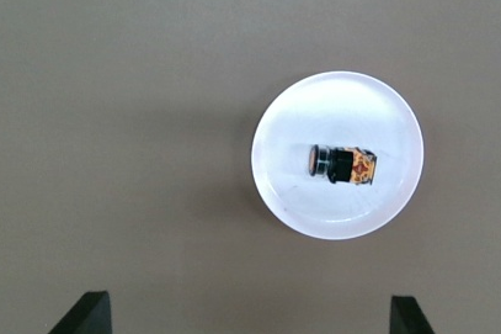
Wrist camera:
can u tell if the switch @ (341, 164) is left or right of gripper
right
By how much should the gripper move forward to bring its tips level with the switch @ (341, 164)? Roughly is fine.
approximately 13 inches
How far forward is the plate @ (296, 207), measured from the fingertips along where the gripper points? Roughly is fine.
approximately 14 inches
